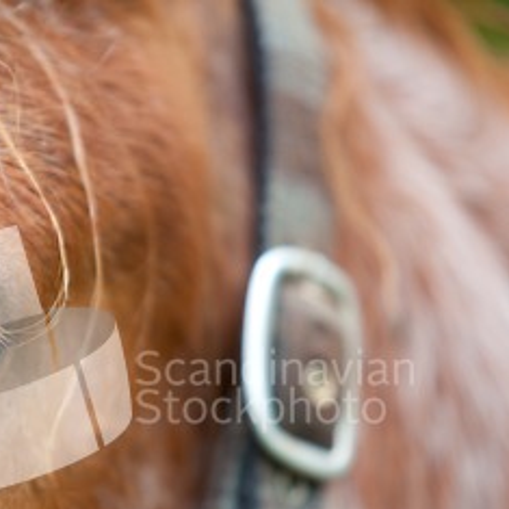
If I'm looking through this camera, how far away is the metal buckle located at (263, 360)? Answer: ~17.3in
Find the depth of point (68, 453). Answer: ~16.7in
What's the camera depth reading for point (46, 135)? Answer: ~16.4in
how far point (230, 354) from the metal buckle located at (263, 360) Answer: ~0.7in
